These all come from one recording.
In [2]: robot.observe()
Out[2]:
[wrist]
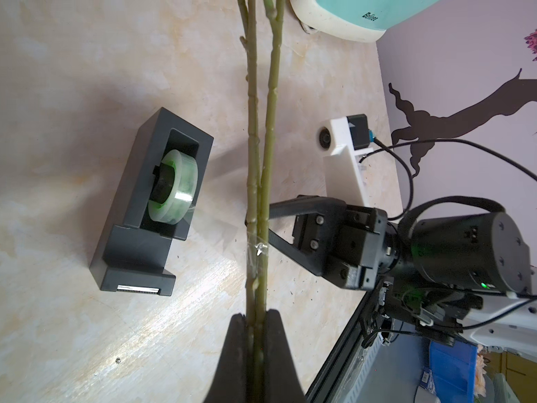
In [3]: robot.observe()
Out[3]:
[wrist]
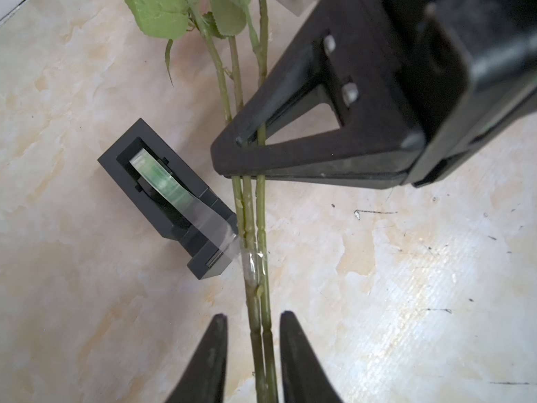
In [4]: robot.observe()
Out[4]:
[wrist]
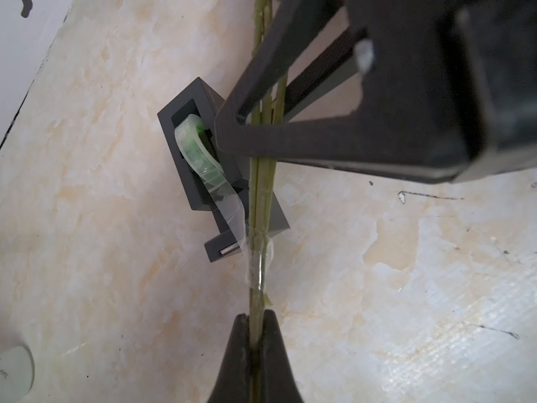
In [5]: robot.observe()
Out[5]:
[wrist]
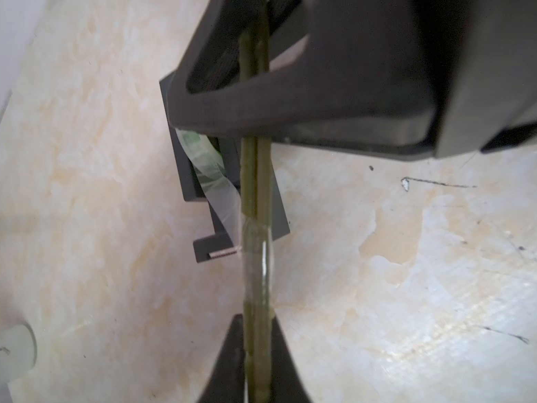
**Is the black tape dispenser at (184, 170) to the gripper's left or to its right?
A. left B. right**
A

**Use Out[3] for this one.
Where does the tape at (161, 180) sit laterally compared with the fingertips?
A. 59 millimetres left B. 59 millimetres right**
A

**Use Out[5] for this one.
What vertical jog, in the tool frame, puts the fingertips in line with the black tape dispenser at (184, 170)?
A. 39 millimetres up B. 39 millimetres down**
A

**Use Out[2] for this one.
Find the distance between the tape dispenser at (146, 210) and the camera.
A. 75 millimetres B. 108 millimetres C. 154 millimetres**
C

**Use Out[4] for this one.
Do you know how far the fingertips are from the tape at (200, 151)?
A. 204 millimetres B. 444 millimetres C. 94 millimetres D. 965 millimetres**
C

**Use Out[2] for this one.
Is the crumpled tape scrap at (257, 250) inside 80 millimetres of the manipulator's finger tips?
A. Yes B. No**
A

